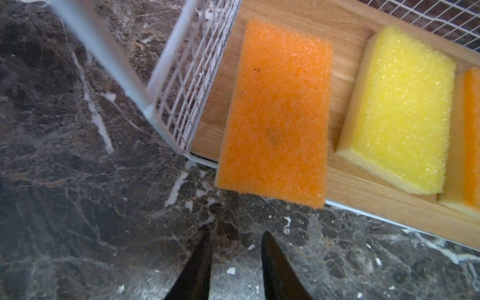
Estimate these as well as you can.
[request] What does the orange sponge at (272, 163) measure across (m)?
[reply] 0.067 m
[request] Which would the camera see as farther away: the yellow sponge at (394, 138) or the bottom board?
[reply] the bottom board
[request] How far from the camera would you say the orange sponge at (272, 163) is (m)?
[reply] 0.106 m
